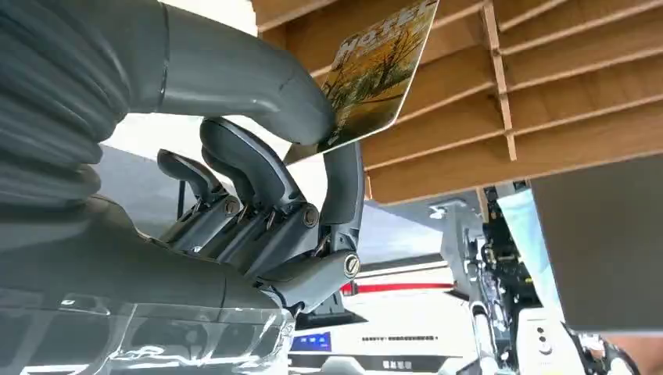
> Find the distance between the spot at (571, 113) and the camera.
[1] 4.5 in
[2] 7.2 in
[2]
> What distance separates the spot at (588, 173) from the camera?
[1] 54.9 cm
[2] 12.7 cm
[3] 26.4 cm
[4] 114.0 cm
[3]
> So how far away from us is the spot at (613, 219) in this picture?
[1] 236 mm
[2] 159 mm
[1]
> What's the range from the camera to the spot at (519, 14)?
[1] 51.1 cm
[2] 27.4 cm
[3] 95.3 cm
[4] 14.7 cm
[4]
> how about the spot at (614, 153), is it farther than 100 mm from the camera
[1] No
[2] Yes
[2]
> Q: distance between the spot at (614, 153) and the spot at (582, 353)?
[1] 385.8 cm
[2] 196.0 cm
[2]
